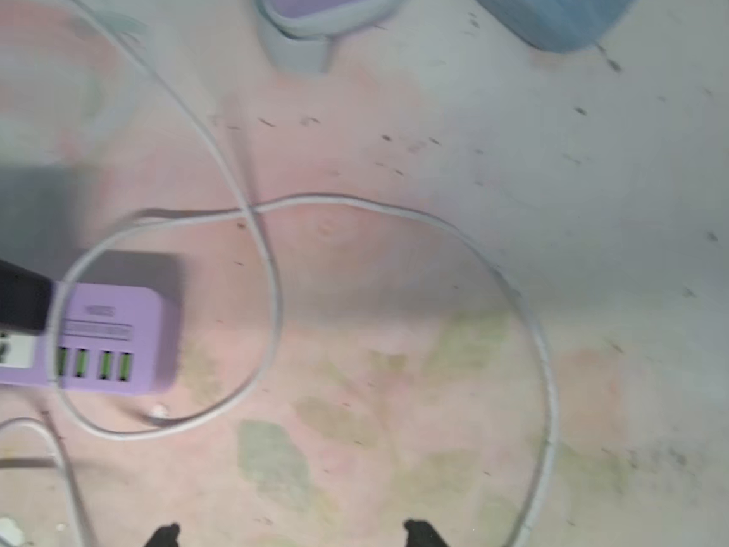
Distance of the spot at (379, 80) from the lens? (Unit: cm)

approx. 26.3 cm

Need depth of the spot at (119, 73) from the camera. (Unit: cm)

approx. 24.5 cm

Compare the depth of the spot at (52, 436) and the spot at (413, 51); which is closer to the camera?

the spot at (52, 436)

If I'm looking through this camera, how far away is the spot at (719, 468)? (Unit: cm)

approx. 24.1 cm

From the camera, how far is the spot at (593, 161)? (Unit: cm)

approx. 26.7 cm

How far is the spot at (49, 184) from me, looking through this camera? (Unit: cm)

approx. 22.6 cm

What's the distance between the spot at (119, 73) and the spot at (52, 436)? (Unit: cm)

approx. 20.3 cm

